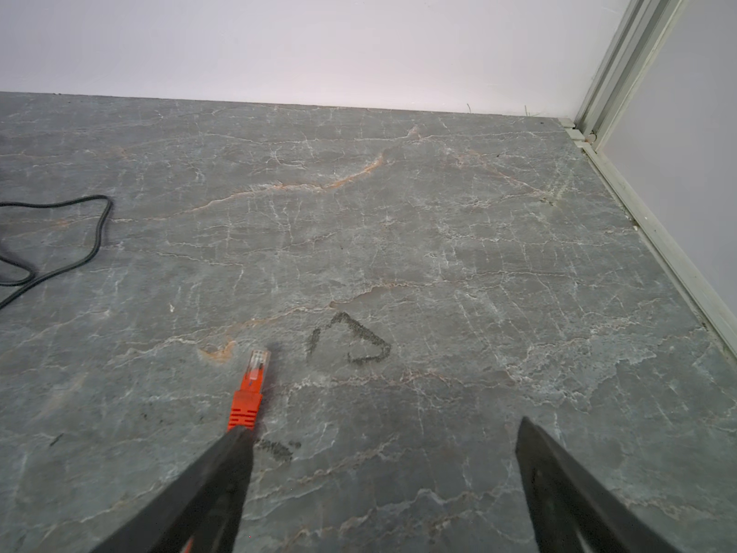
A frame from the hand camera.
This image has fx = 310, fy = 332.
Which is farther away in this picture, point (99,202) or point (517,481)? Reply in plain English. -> Point (99,202) is further away.
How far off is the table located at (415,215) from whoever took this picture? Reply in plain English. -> About 25.7cm from the camera.
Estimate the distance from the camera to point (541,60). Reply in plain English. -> It's about 35.5cm away.
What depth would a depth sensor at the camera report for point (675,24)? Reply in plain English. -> It's about 28.2cm away.
